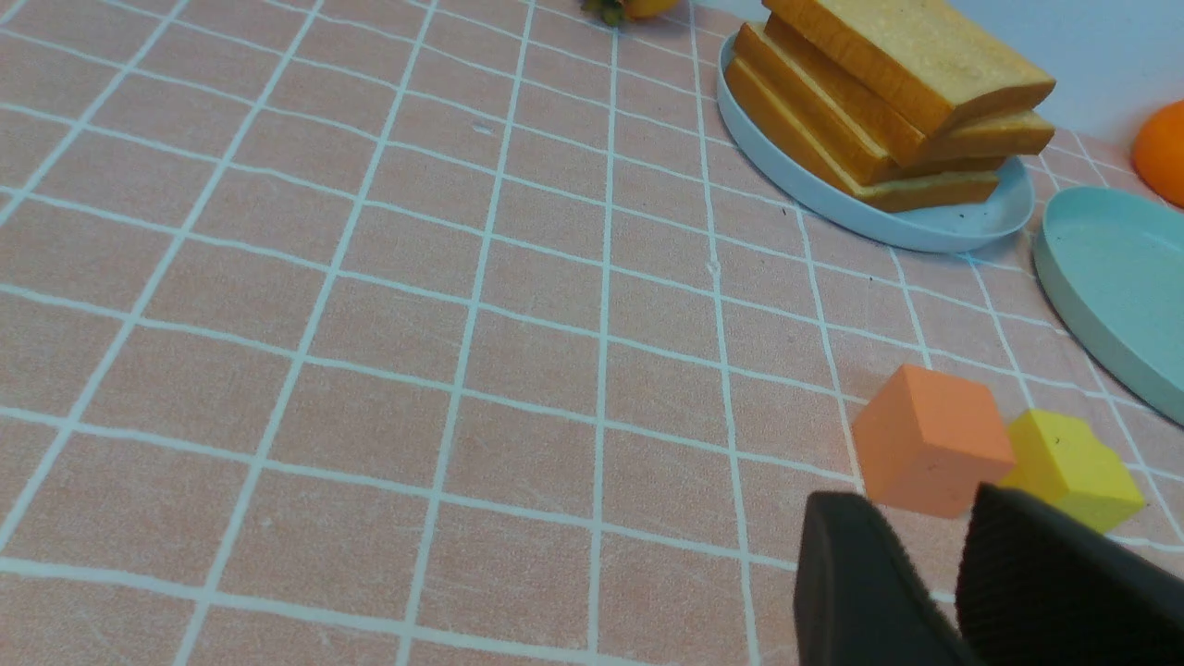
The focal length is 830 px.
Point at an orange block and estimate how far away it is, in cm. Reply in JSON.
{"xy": [927, 465], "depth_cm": 28.7}
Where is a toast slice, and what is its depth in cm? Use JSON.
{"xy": [968, 186], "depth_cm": 44.2}
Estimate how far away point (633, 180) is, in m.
0.417
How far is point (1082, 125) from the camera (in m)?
0.596
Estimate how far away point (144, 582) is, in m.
0.208
